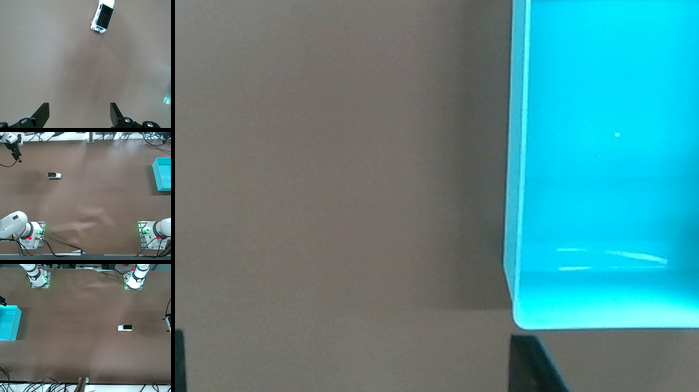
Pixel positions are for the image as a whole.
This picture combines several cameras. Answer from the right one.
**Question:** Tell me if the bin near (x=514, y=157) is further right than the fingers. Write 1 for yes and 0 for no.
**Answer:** 1

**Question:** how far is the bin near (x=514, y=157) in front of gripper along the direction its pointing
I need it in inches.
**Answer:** approx. 14.4in

